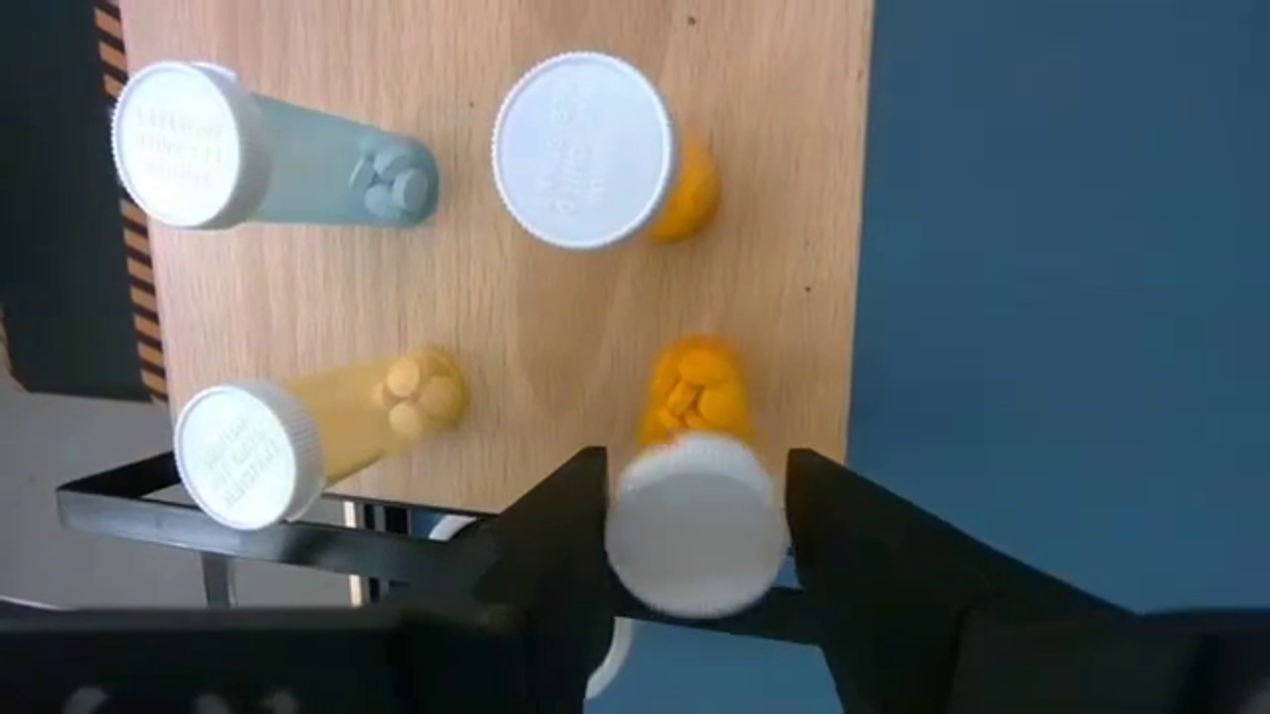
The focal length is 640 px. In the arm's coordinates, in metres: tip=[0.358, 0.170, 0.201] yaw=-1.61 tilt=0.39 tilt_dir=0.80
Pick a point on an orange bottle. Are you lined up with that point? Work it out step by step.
Orange bottle: pixel (695, 486)
Going straight down, the gripper lands at: (700, 474)
Gap right in the image ≈ 0.003 m
Gap up in the image ≈ 0.003 m
Image right, in the arm's axes = (cos(yaw), sin(yaw)) = (cos(-1.61), sin(-1.61)) = (-0.039, -0.999)
Image up, in the arm's axes = (-sin(yaw), cos(yaw)) = (0.999, -0.039)
Move = gap right * image right + gap up * image up = 0.003 * (-0.039, -0.999) + 0.003 * (0.999, -0.039) = (0.003, -0.003) m
Goal = tip + move = (0.358, 0.170) + (0.003, -0.003) = (0.361, 0.167) m
Distance to move = sqrt(0.003^2 + (-0.003)^2) = 0.004 m
Lined up (within 0.02 m)? 0.004 < 0.02, so yes
